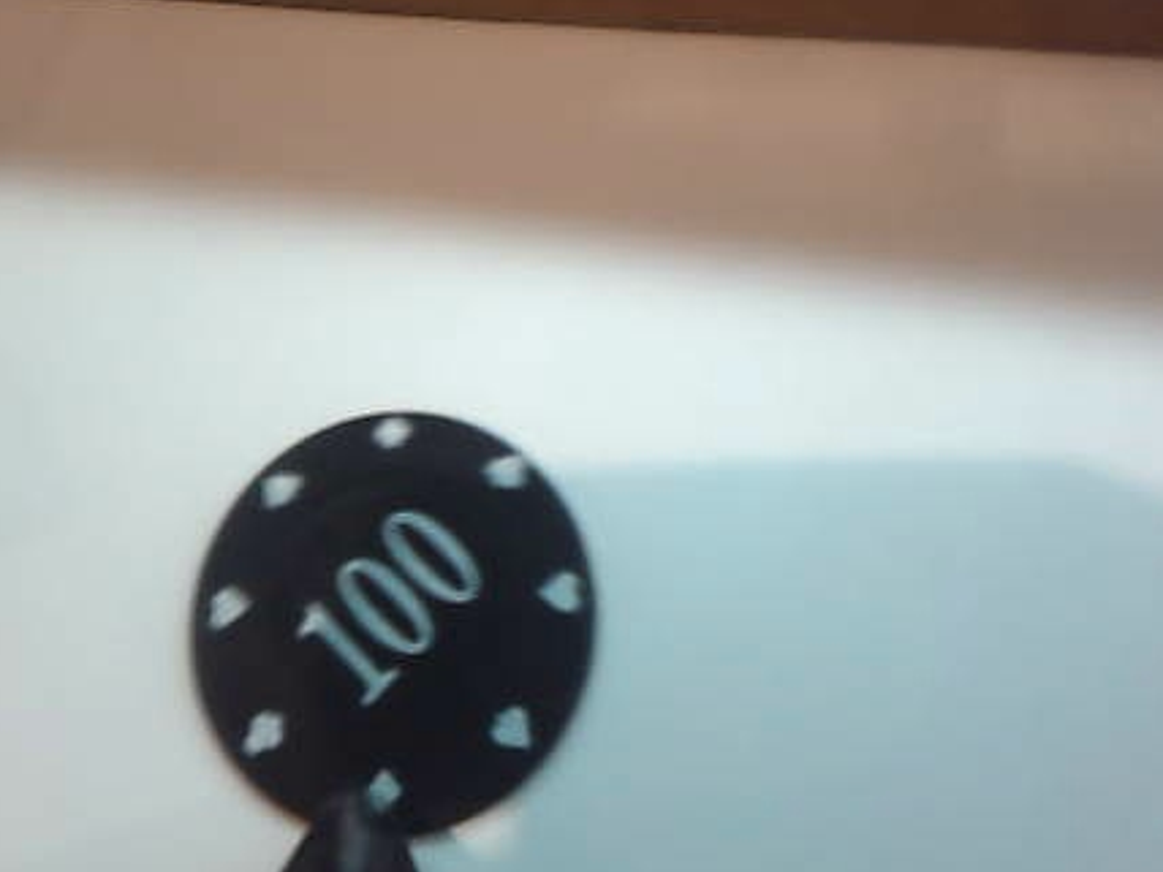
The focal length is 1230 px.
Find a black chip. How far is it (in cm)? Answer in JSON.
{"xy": [392, 618], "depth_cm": 11.2}
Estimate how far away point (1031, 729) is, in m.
0.099
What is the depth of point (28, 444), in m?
0.133
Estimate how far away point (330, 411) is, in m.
0.125
